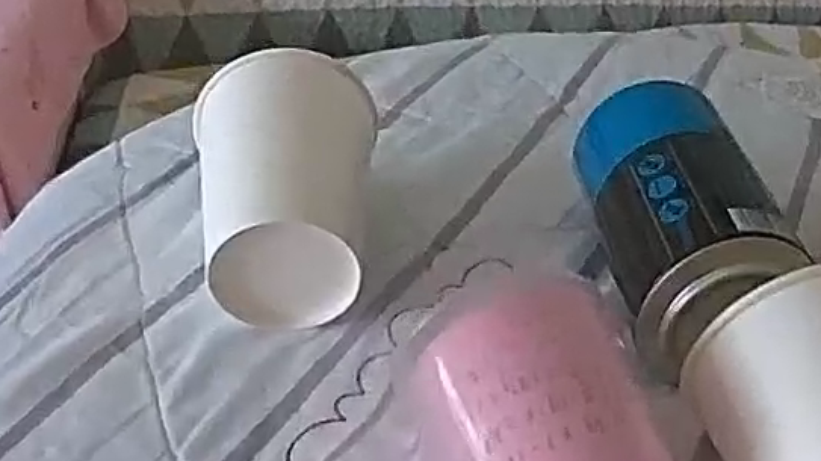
The pink cup at column 548, row 455 is the target; the vertical direction the white paper cup at column 278, row 121 needs to travel in the image is down.
In the image, the white paper cup at column 278, row 121 is, relative to the pink cup at column 548, row 455, on the left.
Pushing the pink cup at column 548, row 455 to the white paper cup at column 278, row 121 moves it, in depth from the camera, farther
